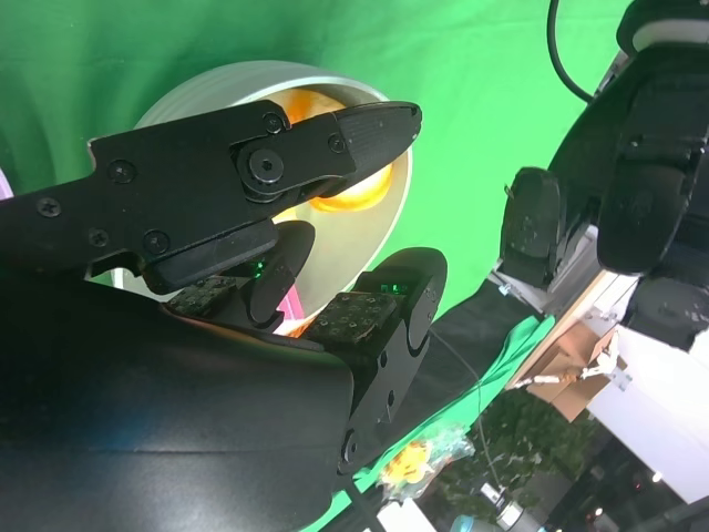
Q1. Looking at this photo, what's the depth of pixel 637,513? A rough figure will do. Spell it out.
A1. sixteen feet

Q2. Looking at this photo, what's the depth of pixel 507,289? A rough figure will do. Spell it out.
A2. five feet

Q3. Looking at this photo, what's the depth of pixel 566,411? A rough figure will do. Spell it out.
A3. eight feet

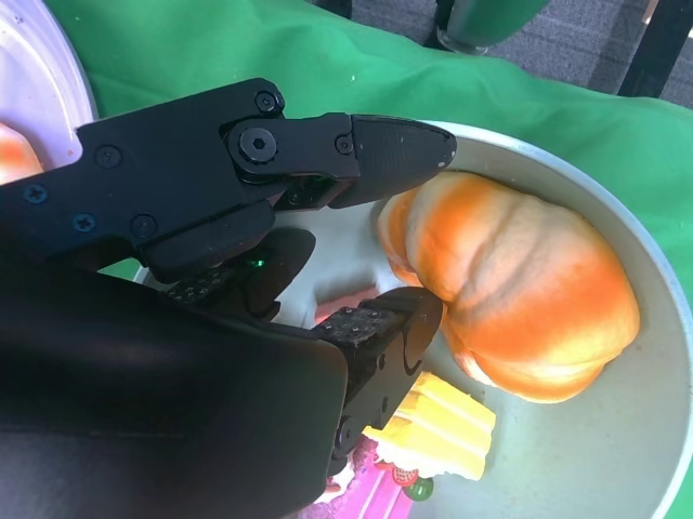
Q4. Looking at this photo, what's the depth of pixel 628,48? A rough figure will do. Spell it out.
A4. three feet

